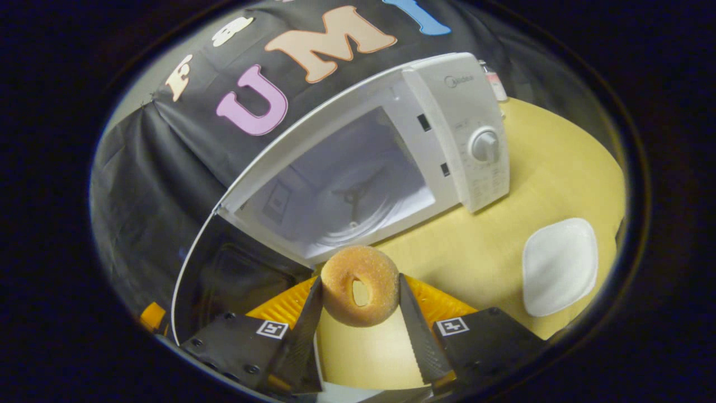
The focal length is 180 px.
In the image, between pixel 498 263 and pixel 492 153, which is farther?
pixel 498 263

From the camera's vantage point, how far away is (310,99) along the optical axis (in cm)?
48.1

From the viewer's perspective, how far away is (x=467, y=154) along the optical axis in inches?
6.35

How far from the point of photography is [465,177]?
18.7 cm

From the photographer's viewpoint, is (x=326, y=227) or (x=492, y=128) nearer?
(x=492, y=128)

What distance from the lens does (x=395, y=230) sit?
29.0 centimetres

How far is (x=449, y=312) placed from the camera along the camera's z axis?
0.249ft

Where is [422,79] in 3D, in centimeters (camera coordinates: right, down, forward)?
(5.4, -12.2, 10.8)

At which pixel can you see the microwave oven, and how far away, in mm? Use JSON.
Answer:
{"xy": [358, 167], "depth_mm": 421}

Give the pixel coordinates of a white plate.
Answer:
(560, 266)

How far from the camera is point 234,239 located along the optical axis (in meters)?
0.231

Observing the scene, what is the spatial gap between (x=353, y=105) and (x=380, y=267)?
16.8 cm

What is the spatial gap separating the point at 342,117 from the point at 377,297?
0.184m

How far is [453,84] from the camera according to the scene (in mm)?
106

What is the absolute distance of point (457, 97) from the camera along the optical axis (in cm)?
11.5

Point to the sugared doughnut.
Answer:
(360, 285)

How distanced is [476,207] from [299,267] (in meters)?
0.335

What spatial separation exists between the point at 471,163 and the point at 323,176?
14.27 inches

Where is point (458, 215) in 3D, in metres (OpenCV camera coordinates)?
(0.164, 0.018, 0.259)

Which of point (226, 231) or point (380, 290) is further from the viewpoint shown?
point (226, 231)
